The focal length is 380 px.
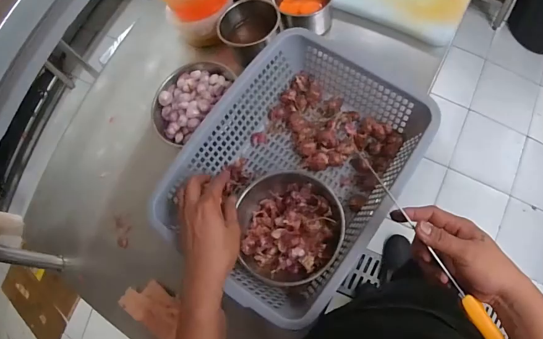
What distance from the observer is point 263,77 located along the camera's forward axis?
63.2cm

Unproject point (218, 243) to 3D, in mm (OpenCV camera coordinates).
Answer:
(-67, 90, 459)

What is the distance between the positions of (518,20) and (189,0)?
4.908ft

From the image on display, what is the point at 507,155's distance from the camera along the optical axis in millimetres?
1336

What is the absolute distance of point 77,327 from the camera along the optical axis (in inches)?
57.42

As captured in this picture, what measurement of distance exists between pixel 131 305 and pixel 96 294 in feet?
0.294

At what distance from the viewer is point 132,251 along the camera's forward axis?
2.223 ft

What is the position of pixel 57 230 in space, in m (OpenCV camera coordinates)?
(-0.466, 0.121, 0.712)

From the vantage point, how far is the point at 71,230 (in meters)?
0.705

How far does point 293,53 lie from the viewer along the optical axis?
2.119ft

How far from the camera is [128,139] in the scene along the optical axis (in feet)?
2.436

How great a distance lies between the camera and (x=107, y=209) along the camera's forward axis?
2.319 ft

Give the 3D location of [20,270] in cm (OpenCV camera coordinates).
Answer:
(-129.1, 46.6, 154.6)

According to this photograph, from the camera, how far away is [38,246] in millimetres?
718
